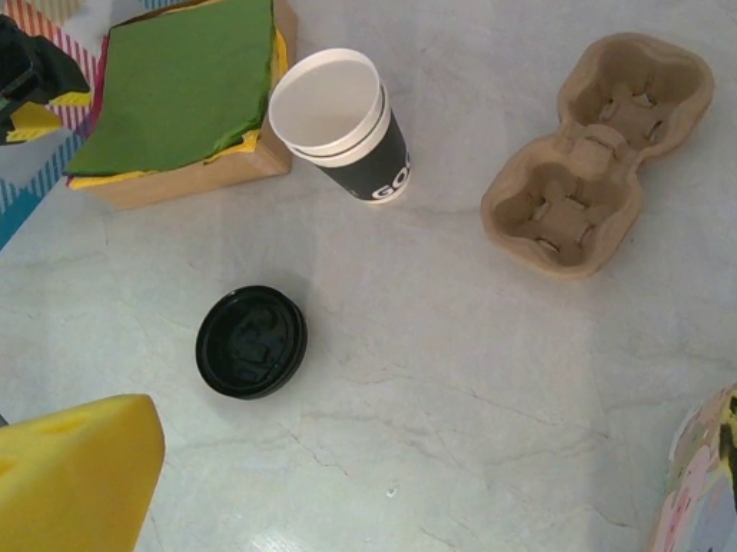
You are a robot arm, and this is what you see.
Prompt: Was the camera aimed too far right to have the black lid at 251,348 centred?
Response: Yes.

Prompt: If paint floods the photo upward from the bottom, does the cup at 329,112 stay clear of it longer than the black lid at 251,348?
Response: Yes.

Prompt: Zoomed in at the bottom of this image and scrolling up, which of the black lid at 251,348 or the cup at 329,112 comes into view first?
Response: The black lid.

Prompt: If the camera turned away from the black lid at 251,348 by mistake, from which edge of the view would the black lid at 251,348 leave, left or right?
Response: Left.

